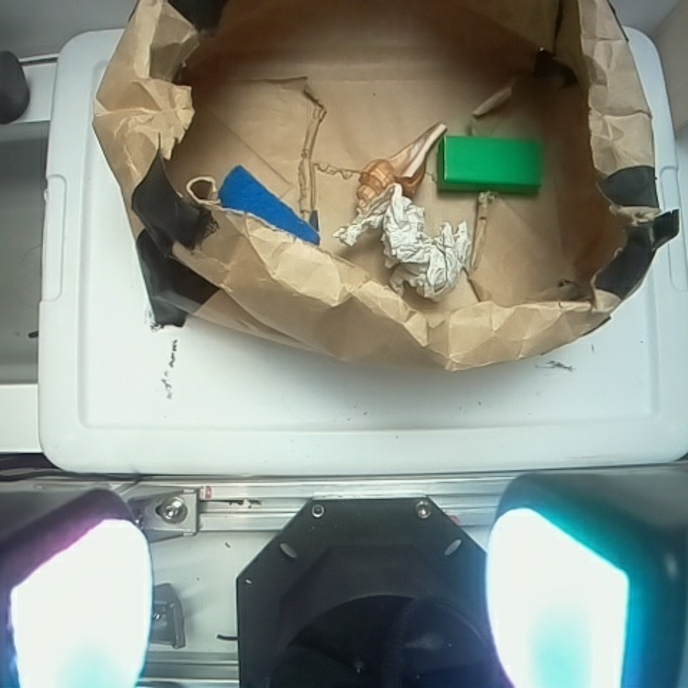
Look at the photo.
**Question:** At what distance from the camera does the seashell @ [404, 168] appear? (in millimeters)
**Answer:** 284 millimeters

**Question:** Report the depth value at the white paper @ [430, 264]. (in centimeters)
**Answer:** 26.0 centimeters

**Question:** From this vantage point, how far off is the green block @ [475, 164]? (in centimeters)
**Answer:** 28.4 centimeters

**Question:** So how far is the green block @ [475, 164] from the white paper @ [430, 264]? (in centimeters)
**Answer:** 7.8 centimeters

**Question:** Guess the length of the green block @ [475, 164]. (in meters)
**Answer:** 0.065 meters

